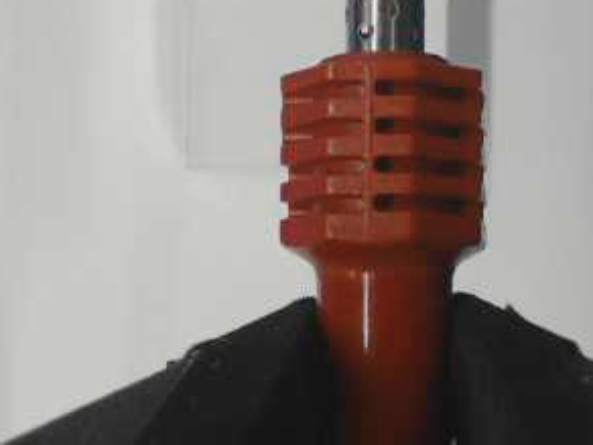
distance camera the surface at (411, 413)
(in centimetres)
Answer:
15.0 cm.
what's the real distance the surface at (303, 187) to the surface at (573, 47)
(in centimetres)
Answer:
15.2 cm.
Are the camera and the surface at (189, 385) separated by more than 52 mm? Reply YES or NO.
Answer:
YES.
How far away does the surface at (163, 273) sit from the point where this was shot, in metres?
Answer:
0.293 m.
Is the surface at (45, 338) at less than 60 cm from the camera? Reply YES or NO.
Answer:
YES.
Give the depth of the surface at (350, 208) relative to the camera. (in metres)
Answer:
0.150 m.
